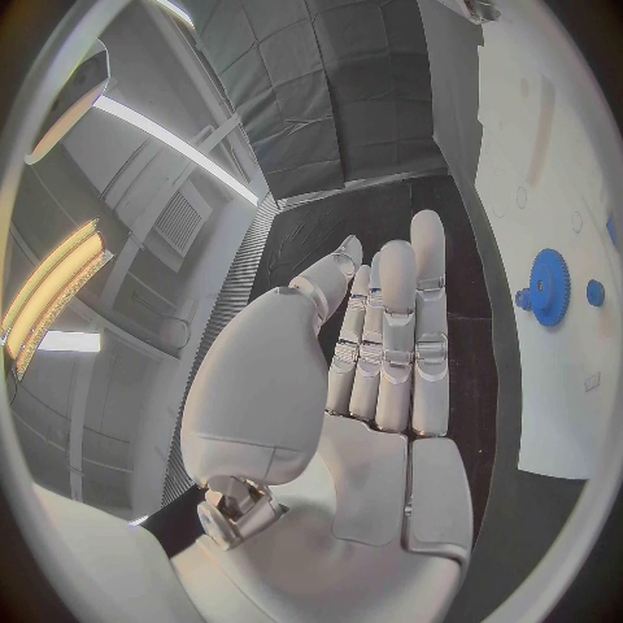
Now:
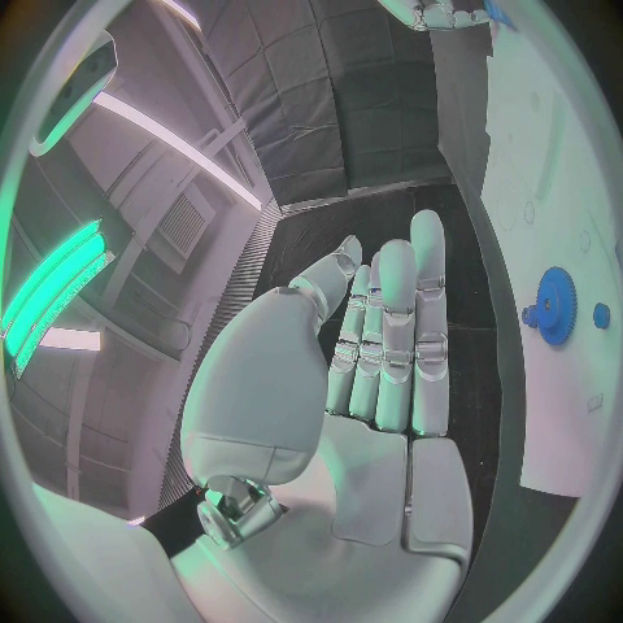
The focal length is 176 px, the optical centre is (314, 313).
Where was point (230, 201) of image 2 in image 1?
[226, 197]
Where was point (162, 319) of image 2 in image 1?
[161, 318]
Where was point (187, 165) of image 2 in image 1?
[182, 162]
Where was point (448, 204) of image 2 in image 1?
[444, 196]
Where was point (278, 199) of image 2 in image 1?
[274, 193]
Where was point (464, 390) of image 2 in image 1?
[461, 379]
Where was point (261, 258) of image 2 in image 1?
[258, 253]
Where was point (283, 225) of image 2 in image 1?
[280, 219]
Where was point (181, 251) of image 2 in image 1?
[178, 249]
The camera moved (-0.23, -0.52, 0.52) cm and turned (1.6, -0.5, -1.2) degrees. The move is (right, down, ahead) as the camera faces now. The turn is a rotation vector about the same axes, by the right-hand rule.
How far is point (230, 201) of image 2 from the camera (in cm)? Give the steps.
Match in image 1: (226, 197)
Lens distortion: too large to triangulate
Depth ≈ 188.5 cm
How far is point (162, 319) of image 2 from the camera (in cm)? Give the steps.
Match in image 1: (161, 318)
Lens distortion: too large to triangulate
Depth ≈ 134.6 cm
